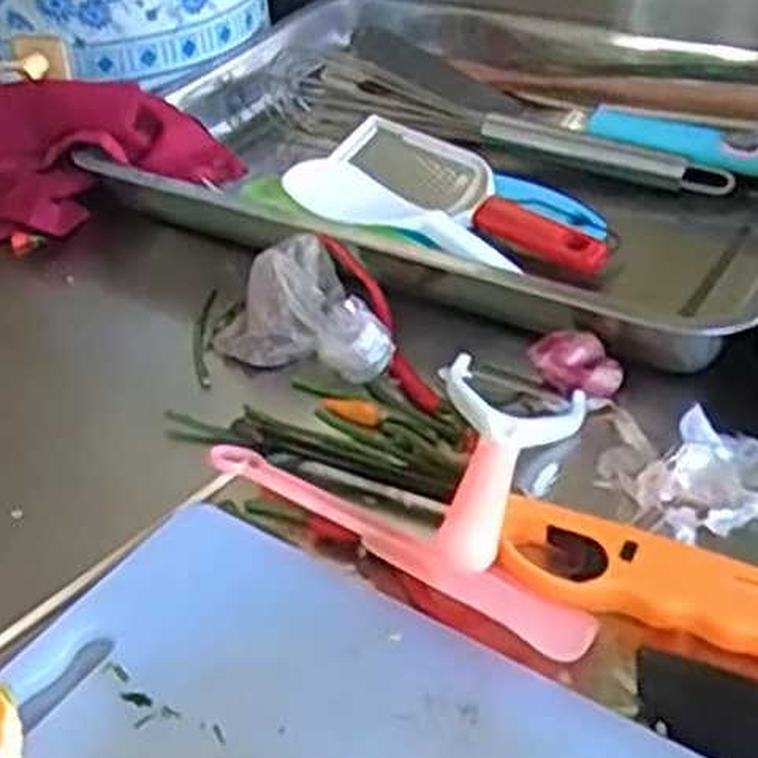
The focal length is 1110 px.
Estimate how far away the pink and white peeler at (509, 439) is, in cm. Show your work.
Opposite edges: (468, 355), (468, 573)
True span ≈ 9.5 cm
Apparent span = 573 − 355 = 218 px
Distance = focal length × true span / apparent span = 1110 × 9.5 / 218 = 48.4 cm
